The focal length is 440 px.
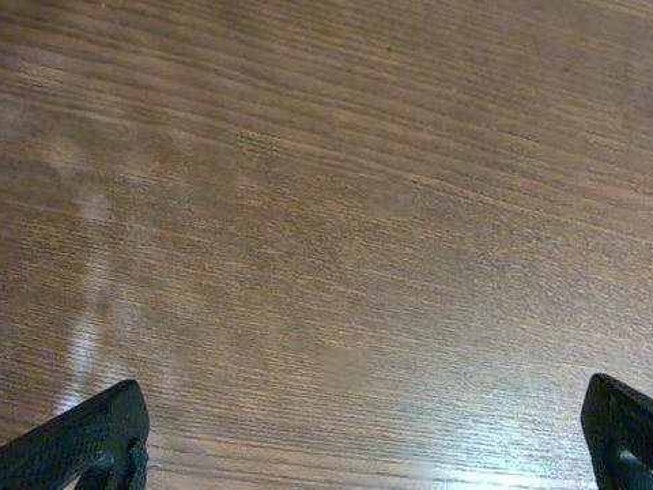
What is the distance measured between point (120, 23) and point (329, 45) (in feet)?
0.31

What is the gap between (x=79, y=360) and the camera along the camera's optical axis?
223mm

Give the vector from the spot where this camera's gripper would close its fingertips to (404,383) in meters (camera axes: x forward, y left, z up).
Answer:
(0.128, -0.032, -0.037)

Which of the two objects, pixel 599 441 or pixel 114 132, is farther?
pixel 114 132

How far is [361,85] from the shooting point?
0.21m

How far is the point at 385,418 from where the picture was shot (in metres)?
0.23

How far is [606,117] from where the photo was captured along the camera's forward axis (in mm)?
205

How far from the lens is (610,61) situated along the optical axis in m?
0.20

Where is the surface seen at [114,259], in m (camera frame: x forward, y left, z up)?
(0.217, 0.099, -0.007)

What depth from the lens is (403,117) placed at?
0.21m

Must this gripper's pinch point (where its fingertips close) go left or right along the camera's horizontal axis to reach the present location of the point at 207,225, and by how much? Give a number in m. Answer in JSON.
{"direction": "left", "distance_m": 0.064}

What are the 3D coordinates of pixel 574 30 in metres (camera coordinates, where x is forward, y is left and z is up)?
(0.201, -0.120, 0.103)

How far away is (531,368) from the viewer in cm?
22.1

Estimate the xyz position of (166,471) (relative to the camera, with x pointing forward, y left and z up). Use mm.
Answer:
(230, 80, -114)

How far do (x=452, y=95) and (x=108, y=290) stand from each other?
188 mm

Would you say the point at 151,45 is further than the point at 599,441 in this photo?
Yes

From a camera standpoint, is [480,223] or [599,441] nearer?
[599,441]

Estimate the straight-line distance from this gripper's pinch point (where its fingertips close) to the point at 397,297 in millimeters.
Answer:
126

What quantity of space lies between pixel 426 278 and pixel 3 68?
214mm

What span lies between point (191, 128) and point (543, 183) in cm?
17.1

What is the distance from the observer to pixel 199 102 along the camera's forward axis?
0.21 m

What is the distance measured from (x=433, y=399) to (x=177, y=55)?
20.7cm

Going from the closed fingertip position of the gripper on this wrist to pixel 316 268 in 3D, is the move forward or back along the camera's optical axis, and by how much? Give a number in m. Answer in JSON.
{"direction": "forward", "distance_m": 0.122}

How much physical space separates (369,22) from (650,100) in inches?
5.70

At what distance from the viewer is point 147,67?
207 mm
